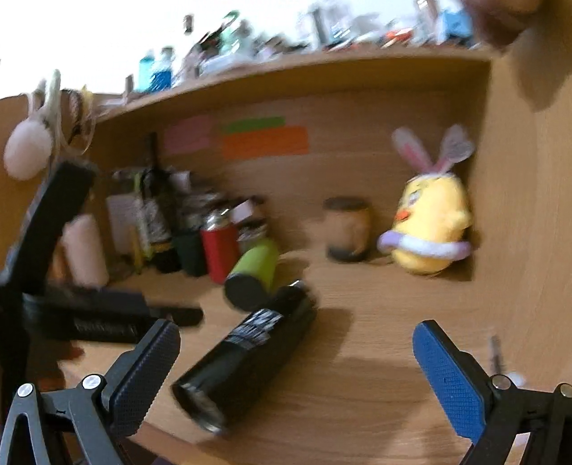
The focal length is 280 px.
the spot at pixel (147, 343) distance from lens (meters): 0.085
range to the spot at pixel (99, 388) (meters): 0.060
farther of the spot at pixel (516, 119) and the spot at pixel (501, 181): spot at pixel (501, 181)
